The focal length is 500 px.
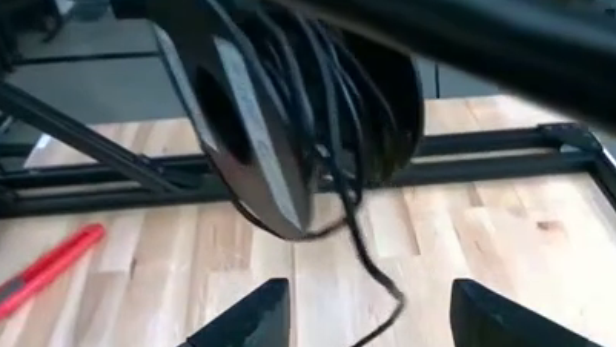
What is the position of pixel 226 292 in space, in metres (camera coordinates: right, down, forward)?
(-0.081, 0.119, 0.488)

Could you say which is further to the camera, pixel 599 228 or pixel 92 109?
pixel 92 109

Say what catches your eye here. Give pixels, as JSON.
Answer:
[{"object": "spool", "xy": [286, 105]}, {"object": "thin dark cord", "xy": [364, 341]}]

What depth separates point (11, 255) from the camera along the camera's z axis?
55.0cm

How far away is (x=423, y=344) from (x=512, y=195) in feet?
0.760

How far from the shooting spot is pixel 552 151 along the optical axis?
0.608 meters

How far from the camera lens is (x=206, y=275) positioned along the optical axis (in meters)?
0.508

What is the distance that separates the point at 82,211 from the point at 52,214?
0.116 feet

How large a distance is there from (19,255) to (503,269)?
51.8 centimetres

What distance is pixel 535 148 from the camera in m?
0.619

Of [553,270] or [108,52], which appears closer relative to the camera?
[553,270]

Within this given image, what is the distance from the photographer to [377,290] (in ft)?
1.560

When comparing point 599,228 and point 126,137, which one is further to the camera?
point 126,137

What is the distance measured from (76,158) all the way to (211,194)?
8.37 inches

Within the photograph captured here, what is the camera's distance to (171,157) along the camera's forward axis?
63.8 centimetres

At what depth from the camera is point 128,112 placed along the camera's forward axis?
7.476 feet

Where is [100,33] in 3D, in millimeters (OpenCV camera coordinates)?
(-1202, -809, 2986)

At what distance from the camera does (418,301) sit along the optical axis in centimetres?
46.2
